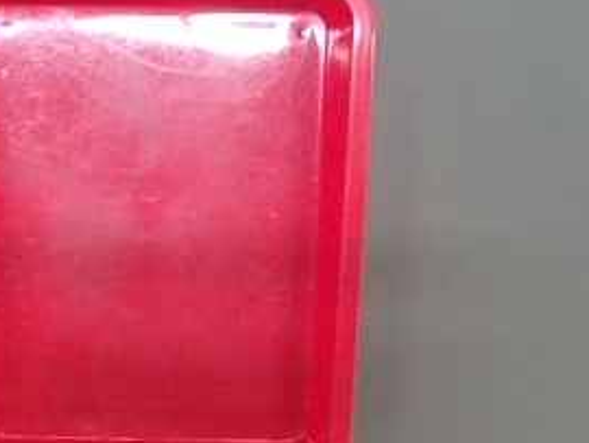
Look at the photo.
What's the depth of pixel (326, 27) in this frame (inches)?
21.2 inches

How far does pixel (326, 27) sit from pixel (77, 228) (inches)?
7.9 inches

does pixel (107, 297) exceed 40 inches in distance from the camera
Write 1 for yes and 0 for no.
0

how far pixel (107, 297) from pixel (485, 406)
Report lengths in inches.
10.5 inches

What's the z-distance of pixel (481, 94) from the camera (inches)?
22.3 inches

